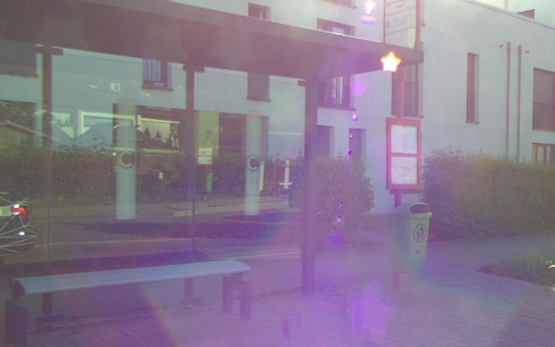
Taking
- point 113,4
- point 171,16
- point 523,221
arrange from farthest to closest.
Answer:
point 523,221
point 171,16
point 113,4

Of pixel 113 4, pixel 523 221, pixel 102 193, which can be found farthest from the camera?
pixel 523 221

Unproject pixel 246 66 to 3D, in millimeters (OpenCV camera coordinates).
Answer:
(-292, -1005, 6230)

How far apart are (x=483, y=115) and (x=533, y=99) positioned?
3.35m

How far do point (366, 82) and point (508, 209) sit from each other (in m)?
6.84

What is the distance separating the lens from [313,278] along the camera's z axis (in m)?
7.31

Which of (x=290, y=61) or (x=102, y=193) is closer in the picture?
(x=290, y=61)

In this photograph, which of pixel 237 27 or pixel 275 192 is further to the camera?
pixel 275 192

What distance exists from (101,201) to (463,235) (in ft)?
24.7

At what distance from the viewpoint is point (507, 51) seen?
2250cm

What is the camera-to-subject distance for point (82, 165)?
26.5 ft

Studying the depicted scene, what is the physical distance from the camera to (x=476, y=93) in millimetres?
21662

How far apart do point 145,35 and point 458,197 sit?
842 centimetres

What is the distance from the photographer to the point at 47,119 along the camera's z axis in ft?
17.0

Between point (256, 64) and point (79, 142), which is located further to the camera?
point (79, 142)

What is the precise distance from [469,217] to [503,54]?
40.2 ft

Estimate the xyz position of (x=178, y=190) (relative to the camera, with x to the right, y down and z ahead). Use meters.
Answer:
(-1.33, 0.22, 8.74)

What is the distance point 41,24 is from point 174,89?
10194 mm

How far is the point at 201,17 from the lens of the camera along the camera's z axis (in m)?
4.27

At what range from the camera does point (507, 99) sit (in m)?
22.5

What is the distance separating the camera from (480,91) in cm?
2165

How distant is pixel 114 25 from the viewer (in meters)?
4.64

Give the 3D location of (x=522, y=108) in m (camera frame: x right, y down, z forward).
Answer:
(9.25, -2.33, 23.02)
